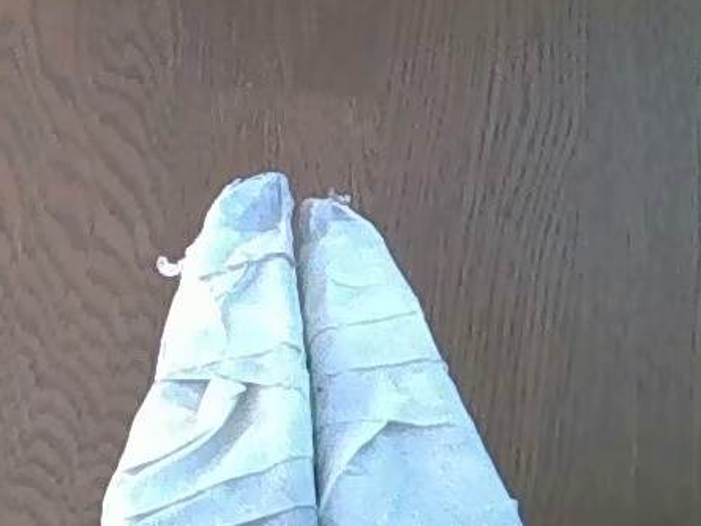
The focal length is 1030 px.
How far does the camera sit from point (13,264)? No need to be exact.
Answer:
63 centimetres
Camera-to-point (280,60) range? No need to be exact.
Answer:
68 centimetres
Is point (487,221) more distant from the camera than 40 centimetres? Return a boolean.
Answer:
true
Tell me if point (498,253) is beyond 100 centimetres from the camera. Return a boolean.
Answer:
false
How far is point (689,492) from where the picture was taken? No need to be exact.
Answer:
66 centimetres
If you stretched a string from point (97,2) straight to point (280,60), how long would it be? No need to be exact.
Answer:
13 centimetres
Distance between point (487,221) and point (498,253) please
No need to be exact.
Answer:
2 centimetres
What is the depth value of point (97,2)? No need to be exact.
Answer:
67 centimetres
